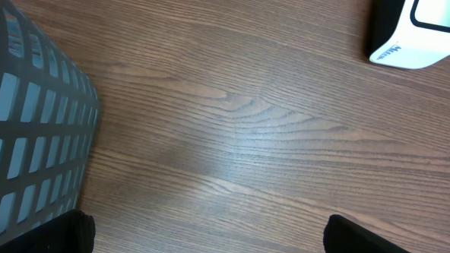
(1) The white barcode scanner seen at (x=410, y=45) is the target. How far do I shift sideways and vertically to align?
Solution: Right 10.1in, then up 1.6in
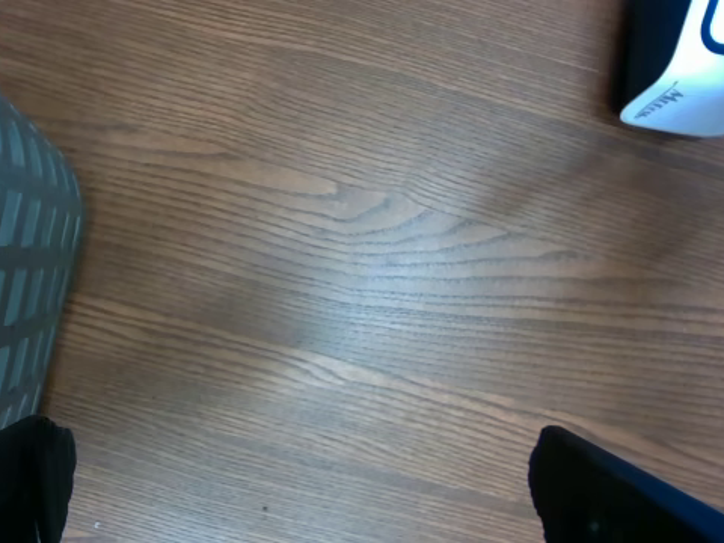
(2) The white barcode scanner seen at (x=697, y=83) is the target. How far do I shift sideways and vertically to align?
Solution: Right 10.0in, then up 1.8in
